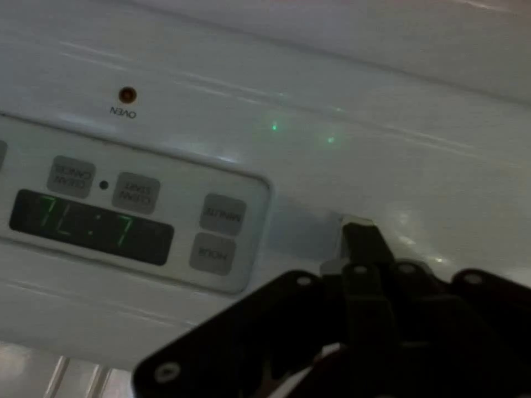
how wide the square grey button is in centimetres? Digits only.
1.9
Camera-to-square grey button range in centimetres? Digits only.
18.0
